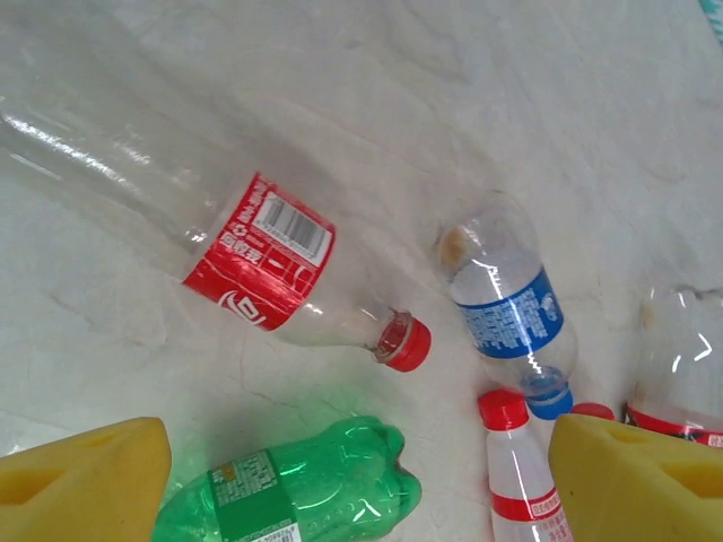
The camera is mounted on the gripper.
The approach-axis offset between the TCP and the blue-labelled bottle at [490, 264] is 6.4 inches.
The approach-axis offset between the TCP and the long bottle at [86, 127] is 5.7 inches.
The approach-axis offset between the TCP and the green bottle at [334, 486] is 3.0 inches.
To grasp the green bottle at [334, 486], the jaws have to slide left.
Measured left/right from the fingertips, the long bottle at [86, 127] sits 4.9 inches to the left.
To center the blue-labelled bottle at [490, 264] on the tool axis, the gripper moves 3.1 inches to the right and 1.4 inches down.
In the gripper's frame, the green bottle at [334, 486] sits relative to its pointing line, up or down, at 4.4 inches down.
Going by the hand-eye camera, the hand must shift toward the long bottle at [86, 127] up.
